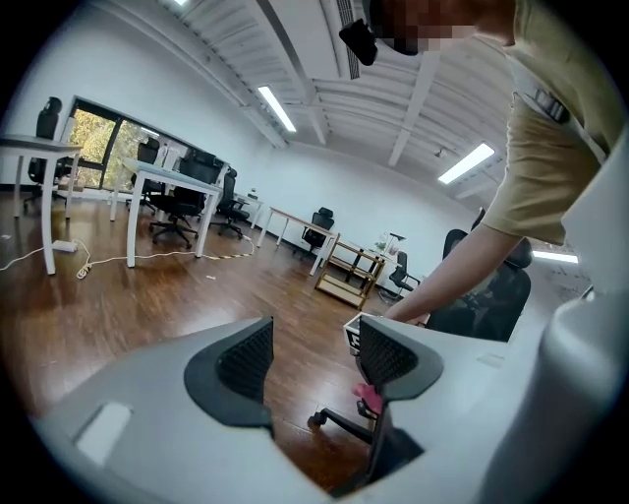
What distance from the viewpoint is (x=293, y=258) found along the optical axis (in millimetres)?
2771

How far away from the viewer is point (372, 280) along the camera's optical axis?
70.52 inches

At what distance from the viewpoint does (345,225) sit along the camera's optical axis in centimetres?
326.9

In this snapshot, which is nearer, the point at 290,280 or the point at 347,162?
the point at 290,280

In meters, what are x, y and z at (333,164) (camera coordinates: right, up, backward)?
(0.402, 1.923, -3.232)

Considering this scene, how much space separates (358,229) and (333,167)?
5.145ft

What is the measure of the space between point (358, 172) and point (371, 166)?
13.55 inches

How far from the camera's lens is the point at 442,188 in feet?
8.40

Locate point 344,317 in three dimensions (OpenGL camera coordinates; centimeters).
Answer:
(29.9, -76.4, -148.9)

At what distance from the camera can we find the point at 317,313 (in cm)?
137.6

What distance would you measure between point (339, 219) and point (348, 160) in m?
1.39

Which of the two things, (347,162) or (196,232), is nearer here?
(196,232)

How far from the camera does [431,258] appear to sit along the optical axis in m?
2.80

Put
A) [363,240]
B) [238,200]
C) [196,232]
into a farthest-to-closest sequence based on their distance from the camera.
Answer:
[363,240] > [238,200] > [196,232]

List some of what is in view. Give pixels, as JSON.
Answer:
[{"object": "wooden floor", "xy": [147, 295]}]

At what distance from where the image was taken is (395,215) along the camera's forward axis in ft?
9.71

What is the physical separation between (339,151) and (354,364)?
3.80m

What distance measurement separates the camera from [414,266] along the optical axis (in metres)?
2.92
